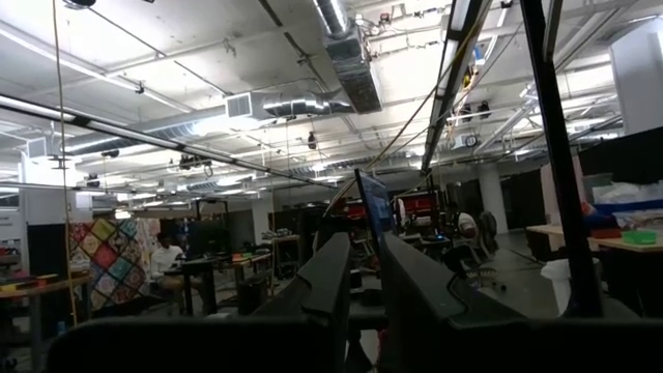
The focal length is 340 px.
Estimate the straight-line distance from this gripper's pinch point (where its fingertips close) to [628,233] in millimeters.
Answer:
2521

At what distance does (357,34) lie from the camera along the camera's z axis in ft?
8.713

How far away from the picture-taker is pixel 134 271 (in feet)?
18.977

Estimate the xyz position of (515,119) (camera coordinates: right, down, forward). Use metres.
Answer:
(2.725, -1.053, 5.026)

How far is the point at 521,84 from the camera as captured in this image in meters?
4.501

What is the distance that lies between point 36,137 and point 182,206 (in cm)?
215.8

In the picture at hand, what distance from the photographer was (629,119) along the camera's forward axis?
3.324m

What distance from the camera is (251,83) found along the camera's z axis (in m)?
3.848

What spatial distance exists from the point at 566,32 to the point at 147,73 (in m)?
4.190

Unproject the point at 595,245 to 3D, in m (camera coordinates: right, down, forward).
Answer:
(1.619, 0.345, 2.063)

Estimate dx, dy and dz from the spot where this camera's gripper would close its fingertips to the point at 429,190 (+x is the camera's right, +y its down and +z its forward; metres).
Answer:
(1.472, -0.011, 5.135)

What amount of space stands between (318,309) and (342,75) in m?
3.266

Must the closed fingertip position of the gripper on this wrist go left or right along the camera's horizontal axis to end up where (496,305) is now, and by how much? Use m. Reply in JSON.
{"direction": "right", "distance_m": 0.021}

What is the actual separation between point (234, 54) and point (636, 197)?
349.3 centimetres

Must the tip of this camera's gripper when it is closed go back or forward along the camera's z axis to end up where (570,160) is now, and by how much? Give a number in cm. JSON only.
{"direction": "forward", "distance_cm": 64.2}

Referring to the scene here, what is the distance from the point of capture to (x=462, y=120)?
527.6 cm

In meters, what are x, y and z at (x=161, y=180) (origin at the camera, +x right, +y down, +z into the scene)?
(-3.019, -0.153, 5.816)

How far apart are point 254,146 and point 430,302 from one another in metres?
5.723

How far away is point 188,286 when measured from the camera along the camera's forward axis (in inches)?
167.56

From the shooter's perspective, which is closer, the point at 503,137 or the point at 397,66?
the point at 397,66

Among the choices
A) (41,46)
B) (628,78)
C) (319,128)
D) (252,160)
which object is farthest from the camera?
(252,160)

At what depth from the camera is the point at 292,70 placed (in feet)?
12.139

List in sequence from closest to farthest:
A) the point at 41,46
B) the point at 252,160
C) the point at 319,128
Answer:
the point at 41,46 → the point at 319,128 → the point at 252,160

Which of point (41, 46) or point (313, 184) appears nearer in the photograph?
point (41, 46)

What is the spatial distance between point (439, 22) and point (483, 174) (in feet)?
9.758

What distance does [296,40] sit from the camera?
3.211 m
